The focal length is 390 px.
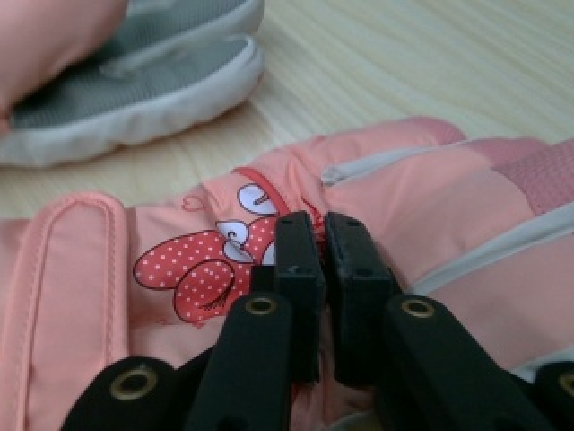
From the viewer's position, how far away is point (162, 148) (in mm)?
158

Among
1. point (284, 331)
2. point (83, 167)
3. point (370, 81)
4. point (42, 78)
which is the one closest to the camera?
point (284, 331)

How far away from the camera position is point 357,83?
0.175 m

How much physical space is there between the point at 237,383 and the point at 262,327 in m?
0.013

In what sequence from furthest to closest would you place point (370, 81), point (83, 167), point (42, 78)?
1. point (370, 81)
2. point (83, 167)
3. point (42, 78)

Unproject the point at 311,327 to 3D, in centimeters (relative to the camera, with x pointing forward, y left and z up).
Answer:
(7.6, -0.5, -2.2)

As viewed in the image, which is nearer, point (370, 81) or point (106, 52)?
point (106, 52)

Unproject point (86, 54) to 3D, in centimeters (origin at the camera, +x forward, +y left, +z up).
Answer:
(13.3, 7.0, 5.6)

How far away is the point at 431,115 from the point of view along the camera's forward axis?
0.166 metres

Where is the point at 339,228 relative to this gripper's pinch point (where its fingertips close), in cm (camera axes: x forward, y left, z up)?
(-1.7, -0.7, 0.3)

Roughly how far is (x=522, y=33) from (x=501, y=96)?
0.145ft

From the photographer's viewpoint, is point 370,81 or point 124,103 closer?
point 124,103

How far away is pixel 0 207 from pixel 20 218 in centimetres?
1.3

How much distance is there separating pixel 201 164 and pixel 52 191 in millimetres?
58

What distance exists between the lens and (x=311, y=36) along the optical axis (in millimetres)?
187

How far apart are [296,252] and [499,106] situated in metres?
0.135

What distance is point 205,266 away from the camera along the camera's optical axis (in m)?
0.104

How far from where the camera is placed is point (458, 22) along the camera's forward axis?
192mm

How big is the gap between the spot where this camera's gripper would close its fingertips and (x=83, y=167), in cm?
10.0

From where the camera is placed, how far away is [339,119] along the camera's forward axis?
6.53 inches

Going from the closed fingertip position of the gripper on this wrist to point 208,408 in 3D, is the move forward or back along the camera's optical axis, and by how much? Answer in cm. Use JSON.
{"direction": "back", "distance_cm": 6.5}

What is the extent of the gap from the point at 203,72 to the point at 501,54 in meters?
0.138

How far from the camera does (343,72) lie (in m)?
0.177

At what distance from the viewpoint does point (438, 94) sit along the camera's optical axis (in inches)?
6.77

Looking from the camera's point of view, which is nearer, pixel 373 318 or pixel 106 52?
pixel 373 318

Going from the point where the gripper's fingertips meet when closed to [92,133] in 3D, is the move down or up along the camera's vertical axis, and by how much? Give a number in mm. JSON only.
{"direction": "up", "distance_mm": 36}

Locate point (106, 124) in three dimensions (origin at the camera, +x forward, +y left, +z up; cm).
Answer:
(13.9, 6.5, 3.3)
